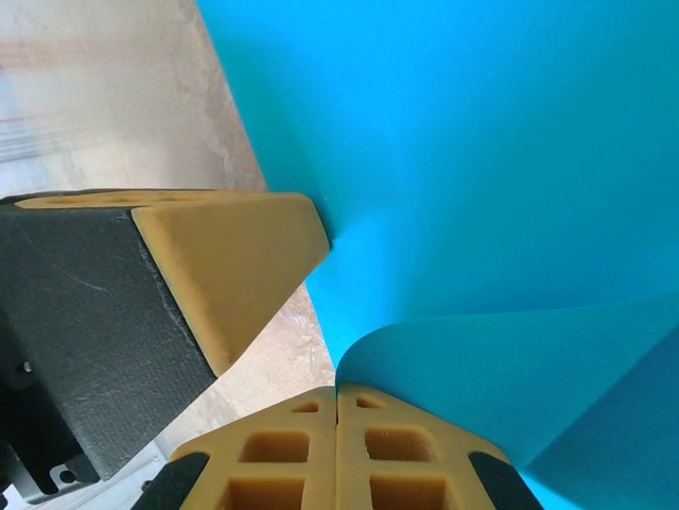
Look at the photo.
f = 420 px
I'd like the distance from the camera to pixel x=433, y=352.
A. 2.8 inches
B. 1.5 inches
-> A.
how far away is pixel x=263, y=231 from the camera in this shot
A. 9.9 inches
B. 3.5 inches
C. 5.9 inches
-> B.
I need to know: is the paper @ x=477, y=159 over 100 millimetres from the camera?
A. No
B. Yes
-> A.
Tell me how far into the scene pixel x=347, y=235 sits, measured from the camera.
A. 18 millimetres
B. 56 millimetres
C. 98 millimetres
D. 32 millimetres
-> C.
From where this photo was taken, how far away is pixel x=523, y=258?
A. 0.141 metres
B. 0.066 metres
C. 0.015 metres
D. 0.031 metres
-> B.
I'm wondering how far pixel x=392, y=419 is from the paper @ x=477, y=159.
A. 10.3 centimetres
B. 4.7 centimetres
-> B.
